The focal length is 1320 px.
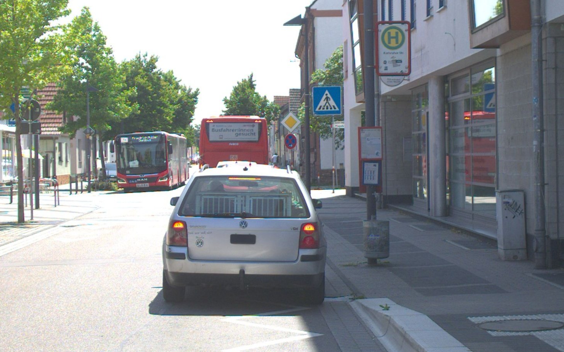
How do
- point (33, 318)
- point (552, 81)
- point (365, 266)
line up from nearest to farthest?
point (33, 318)
point (552, 81)
point (365, 266)

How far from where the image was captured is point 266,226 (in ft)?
42.8

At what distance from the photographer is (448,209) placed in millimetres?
28502

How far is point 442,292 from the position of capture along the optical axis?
14.9 meters

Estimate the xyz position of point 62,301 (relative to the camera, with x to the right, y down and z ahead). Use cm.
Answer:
(-234, 133, 1403)

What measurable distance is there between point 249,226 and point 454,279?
12.9 feet

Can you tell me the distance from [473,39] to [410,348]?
14.0 metres

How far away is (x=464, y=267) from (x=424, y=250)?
322 cm

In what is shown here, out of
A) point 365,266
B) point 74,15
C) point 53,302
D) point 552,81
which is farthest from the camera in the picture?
point 74,15

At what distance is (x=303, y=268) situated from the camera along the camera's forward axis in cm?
1301

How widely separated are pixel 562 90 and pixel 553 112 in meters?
0.30

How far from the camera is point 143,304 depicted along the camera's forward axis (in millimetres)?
13666

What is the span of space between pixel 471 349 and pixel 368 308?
448cm

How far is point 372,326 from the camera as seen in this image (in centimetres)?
1228

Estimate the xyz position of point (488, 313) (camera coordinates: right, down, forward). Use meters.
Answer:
(1.80, 1.19, 11.52)

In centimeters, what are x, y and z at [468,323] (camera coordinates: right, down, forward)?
(154, 121, 1096)

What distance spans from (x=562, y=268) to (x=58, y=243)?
1059 centimetres

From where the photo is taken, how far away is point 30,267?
61.7 ft

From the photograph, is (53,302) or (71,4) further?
(71,4)

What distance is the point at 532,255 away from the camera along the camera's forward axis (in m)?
18.6

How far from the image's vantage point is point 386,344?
1114 centimetres

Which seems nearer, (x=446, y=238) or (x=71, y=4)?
(x=446, y=238)
